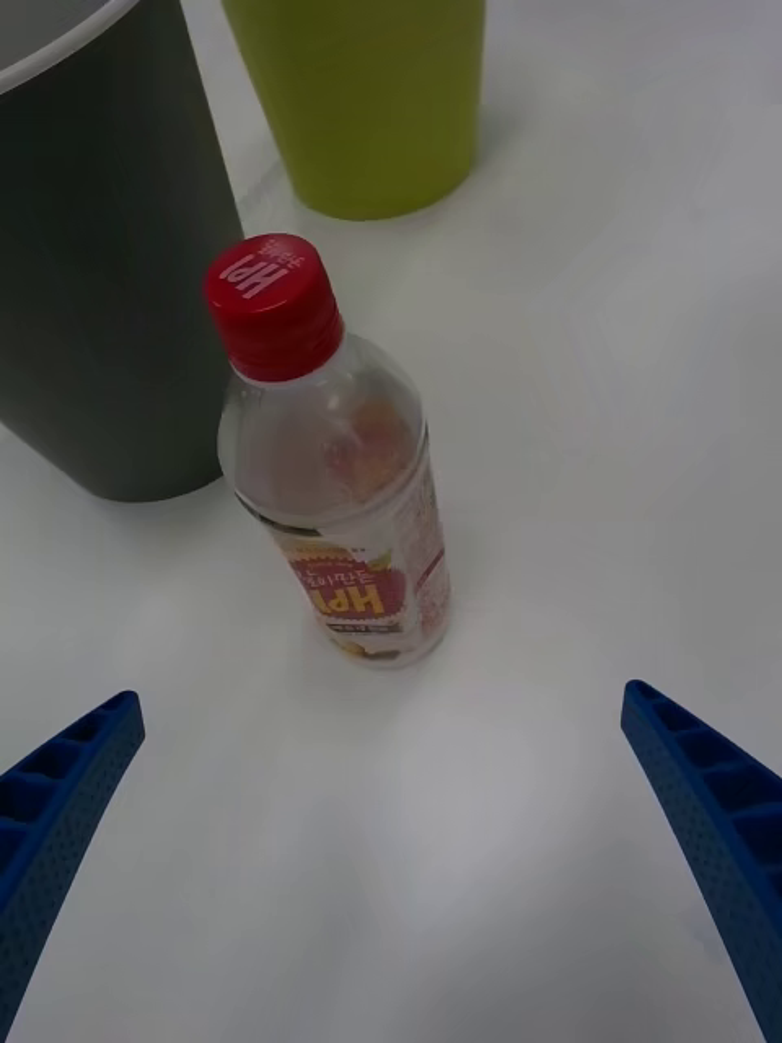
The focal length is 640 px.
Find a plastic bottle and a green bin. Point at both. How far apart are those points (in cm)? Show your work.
Plastic bottle: pixel (336, 466), depth ~ 18.5 cm
Green bin: pixel (362, 88), depth ~ 40.6 cm
Difference in the image plane ~ 26.3 cm
Depth difference = 40.6 - 18.5 = 22.1 cm
Distance = sqrt(difference in the image plane**2 + depth difference**2) = sqrt(26.3**2 + 22.1**2) = 34.4 cm
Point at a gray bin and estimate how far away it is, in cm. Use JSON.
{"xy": [88, 263], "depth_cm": 24.6}
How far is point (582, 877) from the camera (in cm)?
26.3
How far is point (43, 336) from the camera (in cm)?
26.4
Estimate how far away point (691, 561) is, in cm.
32.1
